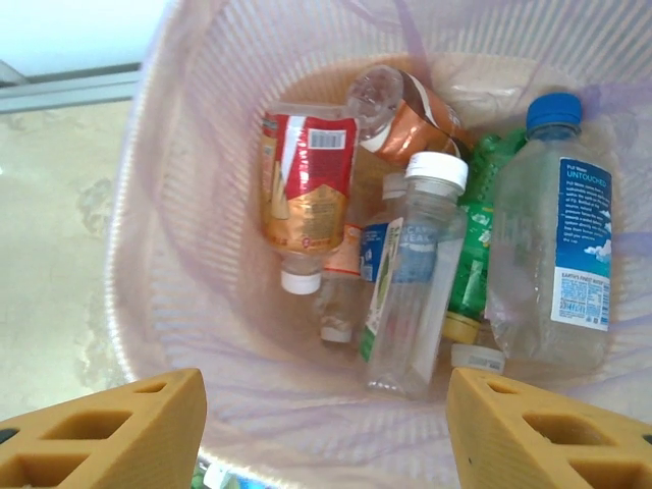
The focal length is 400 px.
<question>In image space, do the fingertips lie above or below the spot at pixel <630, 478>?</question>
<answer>The fingertips appear above the spot at pixel <630, 478> in the shot.</answer>
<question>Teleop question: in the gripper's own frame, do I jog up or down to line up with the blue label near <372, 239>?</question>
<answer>The gripper should go down.</answer>
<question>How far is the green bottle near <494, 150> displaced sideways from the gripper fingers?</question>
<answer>Roughly 0.123m right.</answer>
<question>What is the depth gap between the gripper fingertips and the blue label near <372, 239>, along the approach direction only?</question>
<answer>0.217m forward.</answer>
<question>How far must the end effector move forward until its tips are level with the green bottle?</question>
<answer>Roughly 0.227m ahead of the tips.</answer>
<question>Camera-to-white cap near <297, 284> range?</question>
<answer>The white cap near <297, 284> sits about 0.293m away.</answer>
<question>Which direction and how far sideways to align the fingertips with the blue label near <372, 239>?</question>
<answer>0.035m right or so.</answer>
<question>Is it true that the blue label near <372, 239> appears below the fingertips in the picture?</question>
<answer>No.</answer>
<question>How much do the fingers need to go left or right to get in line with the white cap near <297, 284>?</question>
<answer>From here, 0.022m left.</answer>
